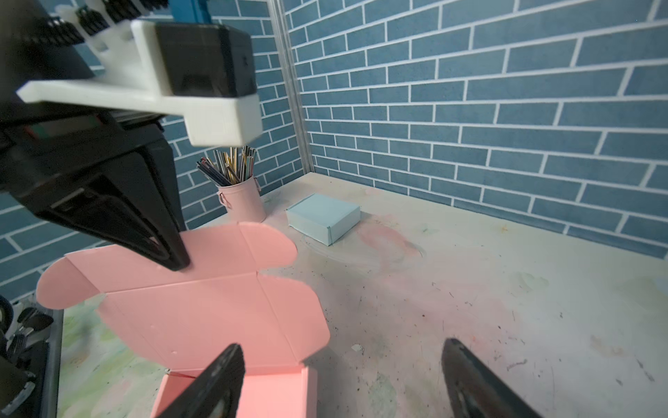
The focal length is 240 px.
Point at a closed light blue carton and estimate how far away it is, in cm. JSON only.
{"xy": [324, 217], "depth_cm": 52.6}
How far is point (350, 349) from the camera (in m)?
0.32
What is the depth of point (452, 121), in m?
0.52
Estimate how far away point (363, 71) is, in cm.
62.0
